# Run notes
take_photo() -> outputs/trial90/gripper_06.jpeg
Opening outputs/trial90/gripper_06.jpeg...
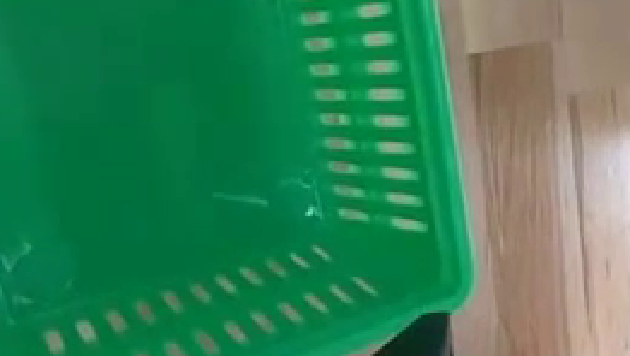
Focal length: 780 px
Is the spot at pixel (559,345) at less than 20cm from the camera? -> no
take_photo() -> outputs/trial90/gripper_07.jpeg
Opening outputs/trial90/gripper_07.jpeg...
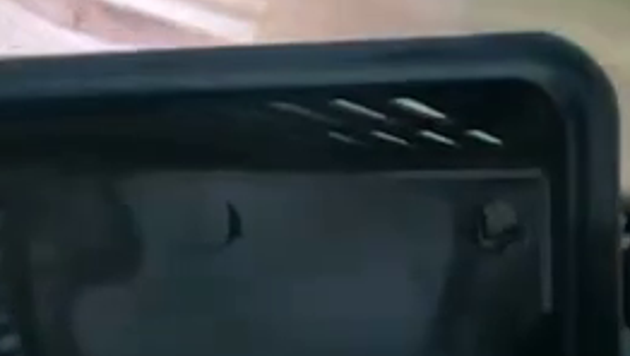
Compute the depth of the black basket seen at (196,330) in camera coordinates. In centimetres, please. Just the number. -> 15.3
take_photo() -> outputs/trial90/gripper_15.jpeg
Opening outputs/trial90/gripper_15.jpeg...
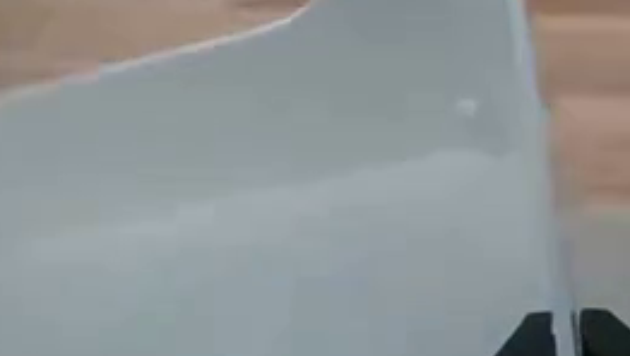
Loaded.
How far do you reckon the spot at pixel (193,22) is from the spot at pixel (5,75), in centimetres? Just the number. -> 12.9
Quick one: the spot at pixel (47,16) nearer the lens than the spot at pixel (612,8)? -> no
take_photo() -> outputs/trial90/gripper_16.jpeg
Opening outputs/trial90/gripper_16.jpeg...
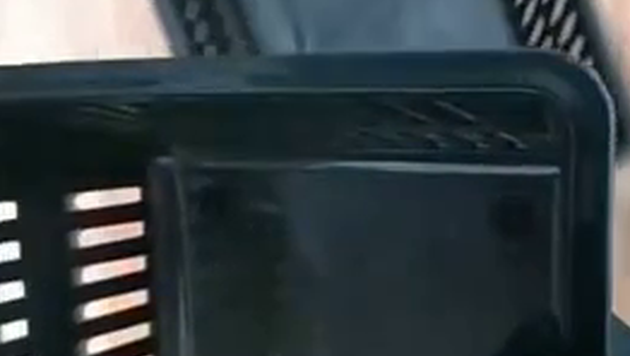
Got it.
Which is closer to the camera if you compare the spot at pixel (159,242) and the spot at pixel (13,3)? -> spot at pixel (159,242)
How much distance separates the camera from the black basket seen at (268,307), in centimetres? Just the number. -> 15.2
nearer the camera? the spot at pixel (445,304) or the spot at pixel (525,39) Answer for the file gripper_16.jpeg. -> spot at pixel (445,304)
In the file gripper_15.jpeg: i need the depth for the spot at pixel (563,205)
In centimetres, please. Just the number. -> 32.8
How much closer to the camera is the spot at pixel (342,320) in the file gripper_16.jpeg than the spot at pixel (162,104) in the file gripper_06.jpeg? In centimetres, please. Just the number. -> 8.0
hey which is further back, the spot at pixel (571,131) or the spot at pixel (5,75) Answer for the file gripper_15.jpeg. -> spot at pixel (5,75)
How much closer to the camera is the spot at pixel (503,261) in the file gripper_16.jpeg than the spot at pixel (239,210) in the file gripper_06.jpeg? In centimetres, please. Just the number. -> 10.5
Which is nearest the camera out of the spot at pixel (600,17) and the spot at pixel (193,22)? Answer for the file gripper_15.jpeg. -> spot at pixel (600,17)
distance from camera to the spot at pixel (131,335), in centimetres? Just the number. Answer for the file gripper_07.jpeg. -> 15.8
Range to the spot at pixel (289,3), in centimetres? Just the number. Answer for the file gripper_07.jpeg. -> 31.1
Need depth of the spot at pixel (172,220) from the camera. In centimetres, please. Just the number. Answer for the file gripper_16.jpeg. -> 16.0
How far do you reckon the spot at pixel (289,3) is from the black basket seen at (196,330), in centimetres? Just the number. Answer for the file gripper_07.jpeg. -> 18.5
